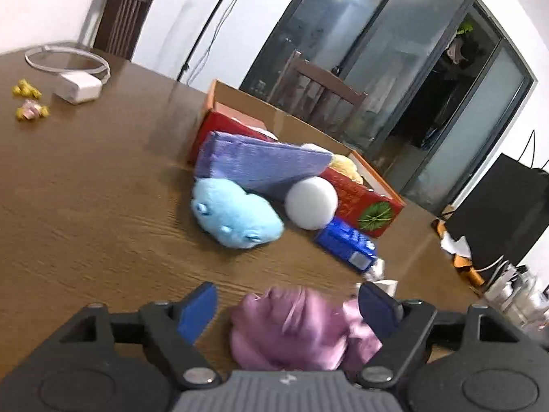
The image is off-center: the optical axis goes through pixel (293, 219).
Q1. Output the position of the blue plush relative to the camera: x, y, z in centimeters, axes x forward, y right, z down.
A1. (24.6, -4.5, 0.5)

